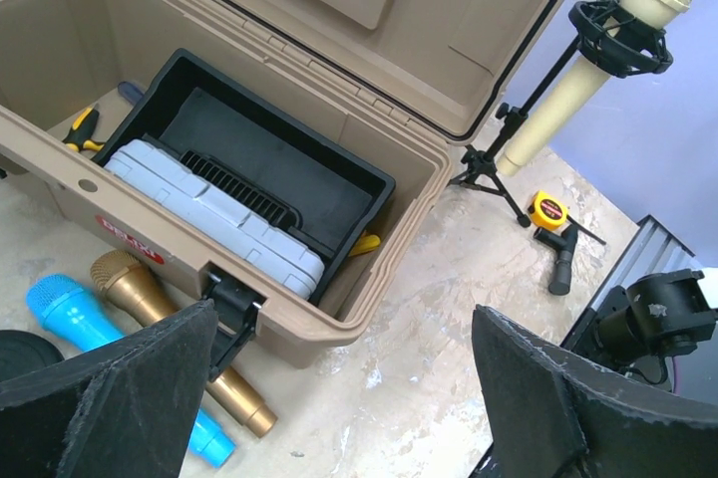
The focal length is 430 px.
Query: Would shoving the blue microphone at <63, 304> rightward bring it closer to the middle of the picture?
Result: yes
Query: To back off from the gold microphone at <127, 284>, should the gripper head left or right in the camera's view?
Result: right
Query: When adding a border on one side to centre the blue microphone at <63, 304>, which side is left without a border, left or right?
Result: right
